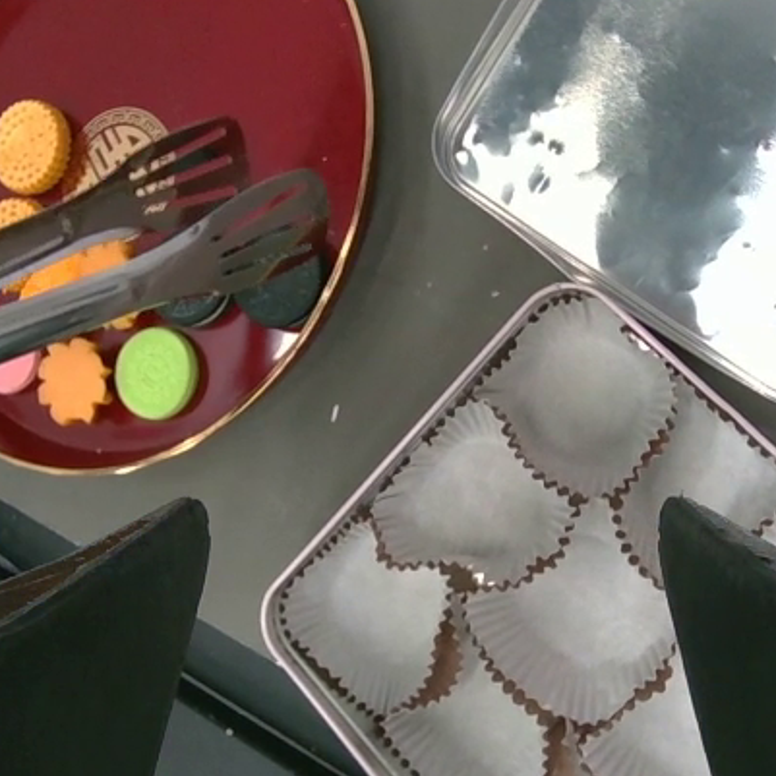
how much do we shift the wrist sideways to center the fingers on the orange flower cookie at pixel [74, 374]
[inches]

left by 7.1 inches

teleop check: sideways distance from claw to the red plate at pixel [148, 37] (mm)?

left by 148 millimetres

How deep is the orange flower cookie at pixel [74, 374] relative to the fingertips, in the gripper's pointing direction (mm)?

170 millimetres

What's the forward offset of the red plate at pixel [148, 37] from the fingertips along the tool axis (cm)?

30.8 centimetres

